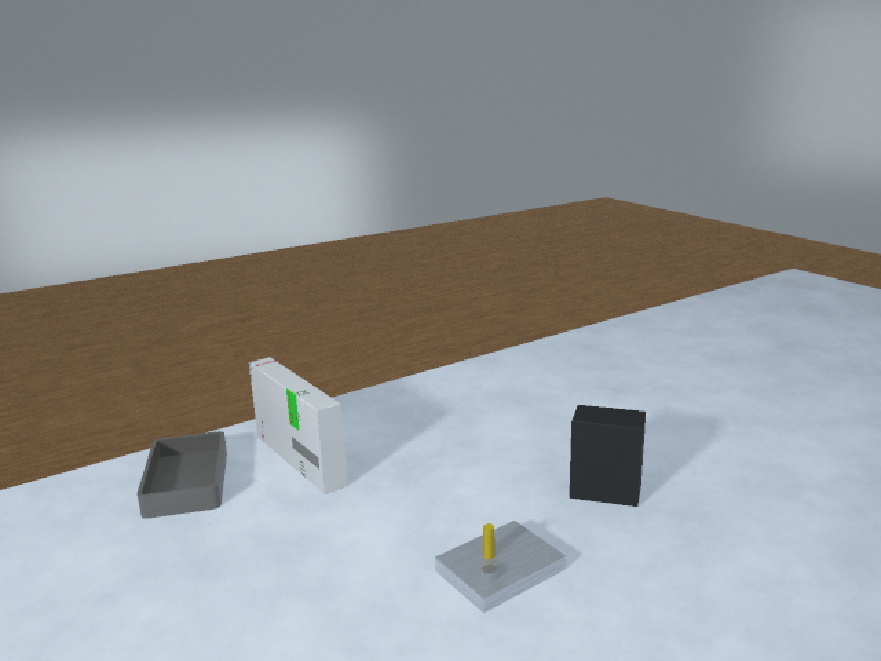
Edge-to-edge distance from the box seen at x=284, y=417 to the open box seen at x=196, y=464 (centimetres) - 3.1 centimetres
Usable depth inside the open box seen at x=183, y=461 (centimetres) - 1.6 centimetres
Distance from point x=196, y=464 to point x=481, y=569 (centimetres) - 28.0 centimetres
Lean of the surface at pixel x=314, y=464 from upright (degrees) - 0 degrees
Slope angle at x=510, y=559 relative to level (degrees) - 0 degrees
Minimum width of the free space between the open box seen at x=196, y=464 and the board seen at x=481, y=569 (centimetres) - 18.5 centimetres
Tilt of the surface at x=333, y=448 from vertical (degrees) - 0 degrees
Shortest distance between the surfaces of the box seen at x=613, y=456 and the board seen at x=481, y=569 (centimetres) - 6.1 centimetres
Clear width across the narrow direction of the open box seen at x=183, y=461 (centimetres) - 5.1 centimetres
